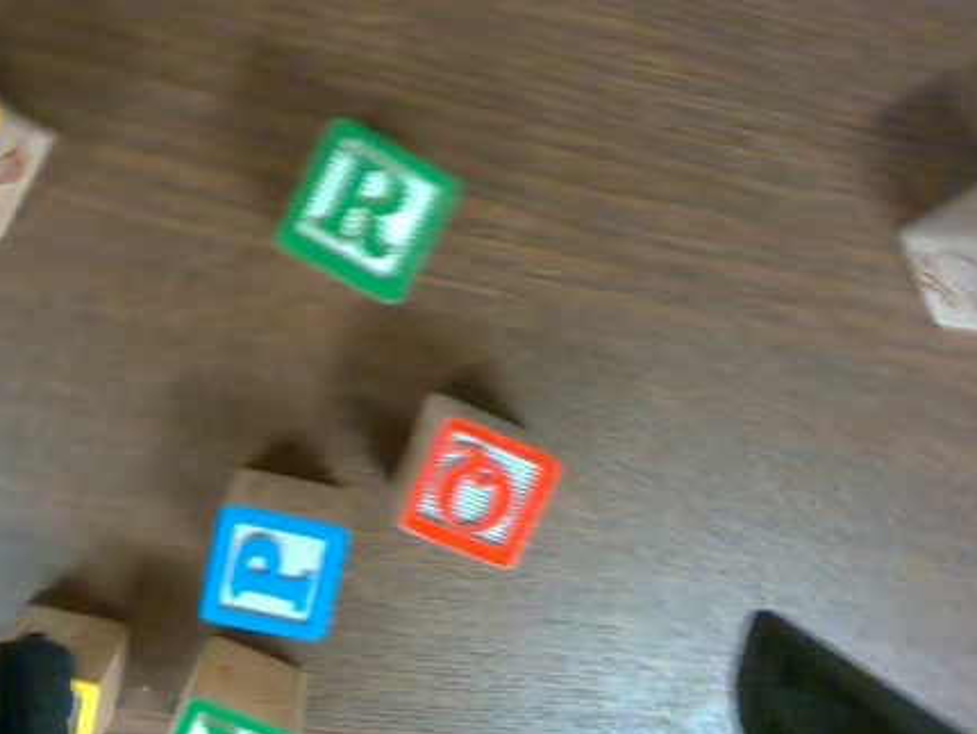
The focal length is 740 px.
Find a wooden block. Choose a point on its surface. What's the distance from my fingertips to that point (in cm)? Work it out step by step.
Where the fingertips would meet: pixel (372, 671), depth ≈ 9.5 cm
Wooden block: pixel (478, 478), depth ≈ 17.4 cm
Ahead = object depth − fingertip depth = 17.4 − 9.5 = 7.9 cm
Right of the fingertips ≈ 2.4 cm
Down from the fingertips ≈ -1.8 cm
Straight-line distance = √(ahead² + right² + down²) = √(7.9² + 2.4² + (-1.8)²) = 8.5 cm
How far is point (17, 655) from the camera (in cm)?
9.1
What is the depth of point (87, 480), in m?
0.20
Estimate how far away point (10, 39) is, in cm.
17.8
